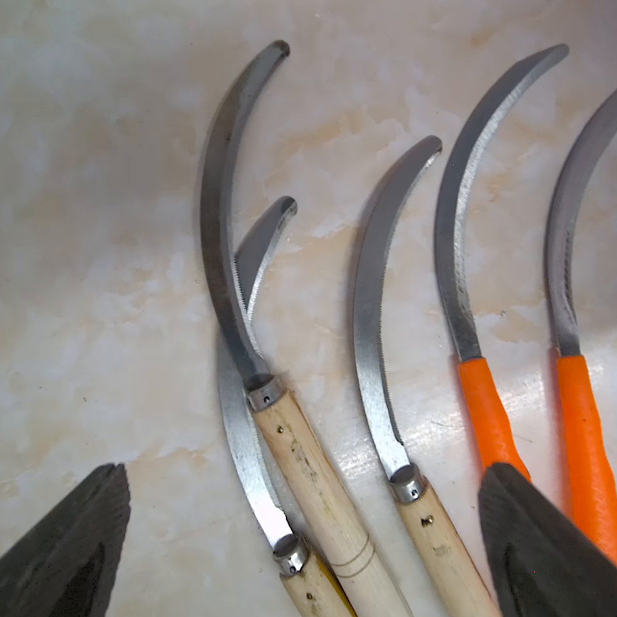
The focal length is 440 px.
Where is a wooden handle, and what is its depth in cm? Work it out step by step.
Position in the image: (317, 487)
Edges: (315, 536), (358, 513)
Size in the image = sqrt((358 - 315)**2 + (536 - 513)**2) = 49 px
Physical size ~ 2.2 cm
Depth = focal length * physical size / size in the image = 440 * 2.2 / 49 = 19.8 cm
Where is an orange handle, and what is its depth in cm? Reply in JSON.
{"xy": [598, 514], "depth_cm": 22.1}
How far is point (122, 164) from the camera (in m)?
0.214
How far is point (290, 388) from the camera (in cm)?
22.1
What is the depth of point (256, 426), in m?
0.215
